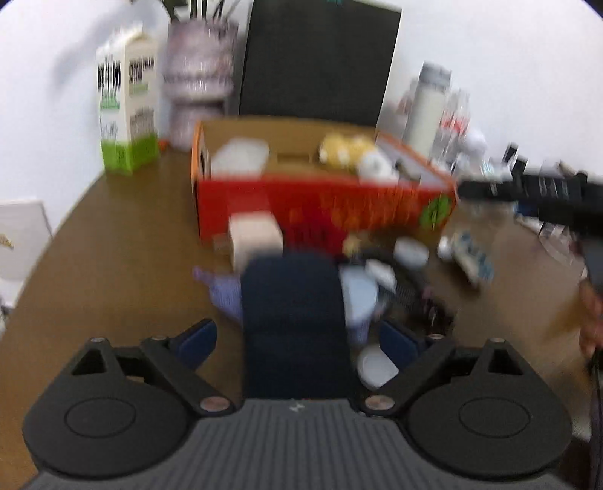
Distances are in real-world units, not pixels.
**What distance is there between the spot at pixel x=340, y=168 and the spot at pixel x=403, y=300? Tell me briefly.**
Somewhere around 28.4 centimetres.

**Is the spot at pixel x=210, y=359 nearer than 30 centimetres to the camera or not? Return a boolean.**
True

**Roughly how far is the spot at pixel x=158, y=357 from the spot at pixel x=143, y=205 in the actual scene? Tell me briefly.**
About 28.4 centimetres apart.

**In this image, which is closer: the spot at pixel x=527, y=175 or the spot at pixel x=143, y=205? Tell me briefly.**
Closer: the spot at pixel x=527, y=175

